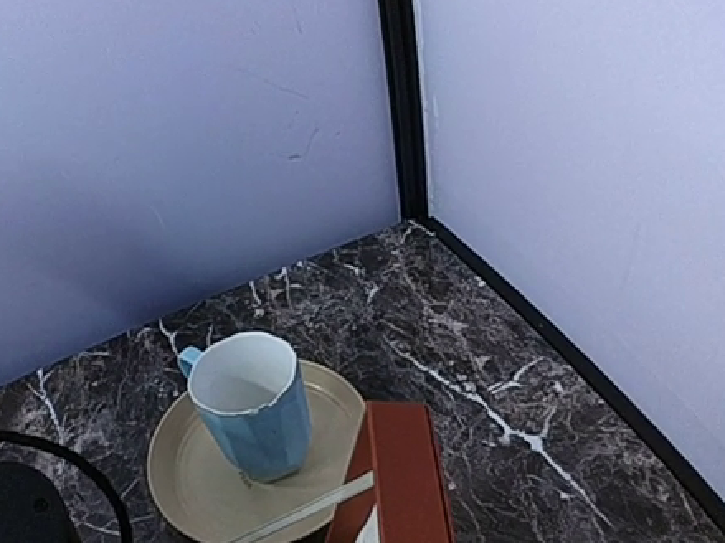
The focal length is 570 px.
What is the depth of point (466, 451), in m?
0.467
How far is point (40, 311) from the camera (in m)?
0.646
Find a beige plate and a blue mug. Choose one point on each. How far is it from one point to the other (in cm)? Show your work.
Beige plate: at (202, 495), depth ≈ 47.1 cm
Blue mug: at (246, 380), depth ≈ 46.6 cm
Difference across the image ≈ 10.9 cm
Depth difference = 47.1 - 46.6 = 0.5 cm
Total distance = √(difference across the image² + depth difference²) = √(10.9² + 0.5²) = 10.9 cm
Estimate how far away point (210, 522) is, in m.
0.450
